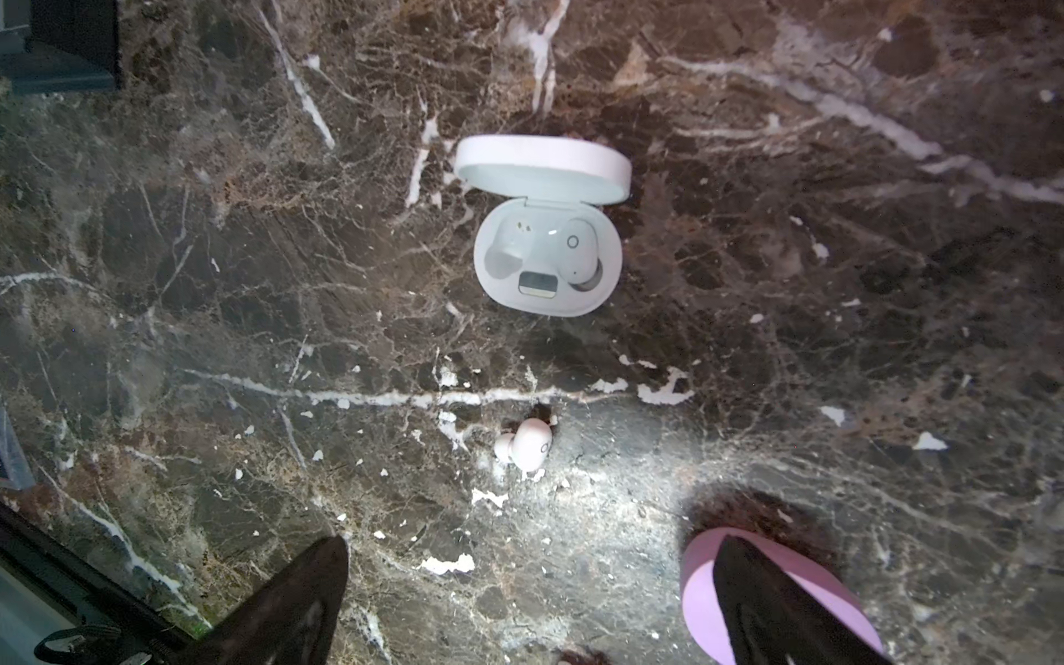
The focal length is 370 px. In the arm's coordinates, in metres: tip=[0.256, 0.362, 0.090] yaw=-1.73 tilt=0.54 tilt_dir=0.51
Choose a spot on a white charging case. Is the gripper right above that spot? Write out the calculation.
White charging case: pixel (559, 176)
Going straight down, the gripper lands at: (583, 458)
Error right in the picture: about 0.003 m
Error up in the picture: about 0.097 m
Picture right, in the arm's axes = (cos(yaw), sin(yaw)) = (cos(-1.73), sin(-1.73)) = (-0.159, -0.987)
Picture up, in the arm's axes = (-sin(yaw), cos(yaw)) = (0.987, -0.159)
Move = error right * picture right + error up * picture up = 0.003 * (-0.159, -0.987) + 0.097 * (0.987, -0.159) = (0.095, -0.018) m
Target = tip + move = (0.256, 0.362) + (0.095, -0.018) = (0.351, 0.344) m
Distance to move = sqrt(0.095^2 + (-0.018)^2) = 0.097 m
Lined up (within 0.02 m)? 0.097 >= 0.02, so no
